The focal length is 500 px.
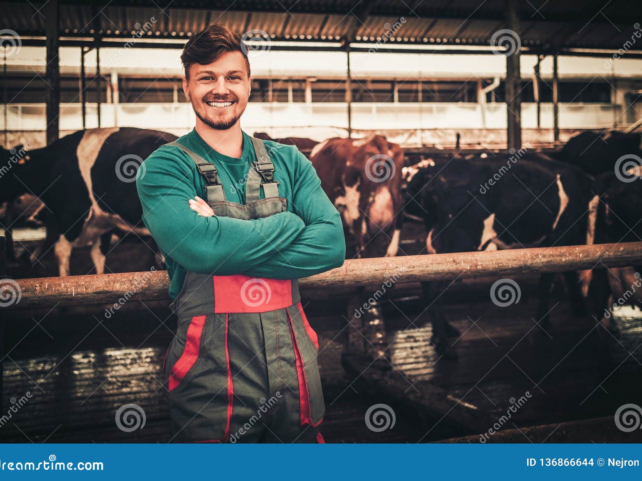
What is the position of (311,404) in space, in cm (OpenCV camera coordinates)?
(-3, 46, 138)

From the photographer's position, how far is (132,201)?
469 cm

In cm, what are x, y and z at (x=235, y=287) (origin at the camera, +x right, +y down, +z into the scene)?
(-23, 13, 133)

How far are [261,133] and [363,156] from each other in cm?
115

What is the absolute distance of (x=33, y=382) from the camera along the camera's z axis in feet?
11.2

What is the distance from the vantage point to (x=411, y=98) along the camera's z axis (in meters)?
18.4

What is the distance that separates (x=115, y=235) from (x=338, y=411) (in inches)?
123

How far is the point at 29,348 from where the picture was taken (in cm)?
421

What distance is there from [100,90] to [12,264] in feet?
14.4

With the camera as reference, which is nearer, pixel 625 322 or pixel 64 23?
pixel 625 322

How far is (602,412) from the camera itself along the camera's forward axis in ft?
9.50

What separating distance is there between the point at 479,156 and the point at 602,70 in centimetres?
1547

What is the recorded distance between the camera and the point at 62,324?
488cm

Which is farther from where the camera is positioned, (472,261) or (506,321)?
(506,321)

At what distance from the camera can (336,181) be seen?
5.06 m

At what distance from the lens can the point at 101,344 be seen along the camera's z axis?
4360mm

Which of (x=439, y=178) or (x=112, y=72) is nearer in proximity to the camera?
(x=439, y=178)

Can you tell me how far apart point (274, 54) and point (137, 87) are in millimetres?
7967

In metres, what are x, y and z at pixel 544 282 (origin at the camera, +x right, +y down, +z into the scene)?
(1.95, 0.36, 4.32)

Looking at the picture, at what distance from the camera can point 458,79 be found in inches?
719

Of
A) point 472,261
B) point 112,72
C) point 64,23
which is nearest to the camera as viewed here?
point 472,261

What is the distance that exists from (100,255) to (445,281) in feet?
10.9

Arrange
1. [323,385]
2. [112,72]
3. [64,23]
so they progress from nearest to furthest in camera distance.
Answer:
[323,385], [64,23], [112,72]
